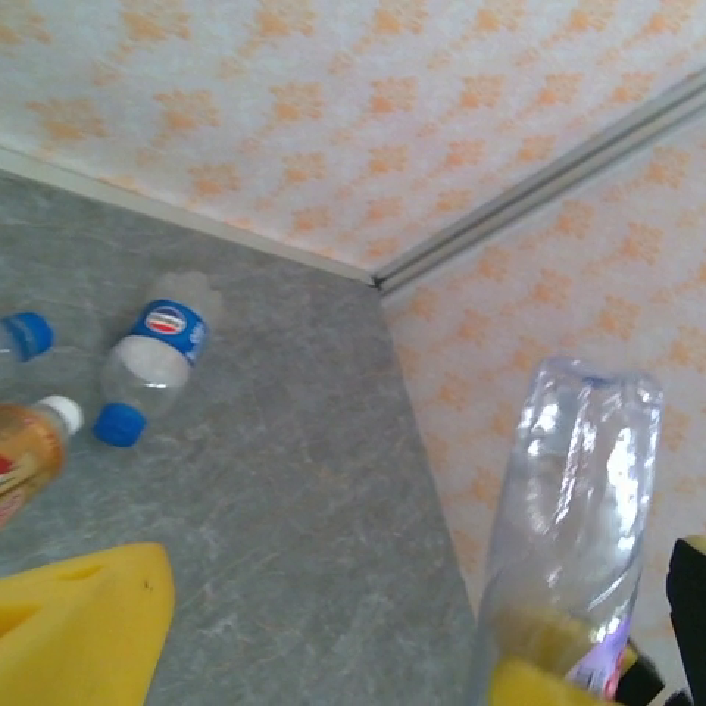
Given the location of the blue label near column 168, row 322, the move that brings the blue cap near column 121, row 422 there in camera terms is 1.5 cm to the right, 7.2 cm up and 4.4 cm forward.
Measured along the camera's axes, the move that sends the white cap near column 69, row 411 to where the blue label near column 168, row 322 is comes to 4.0 cm to the right, 6.2 cm up and 6.3 cm forward.
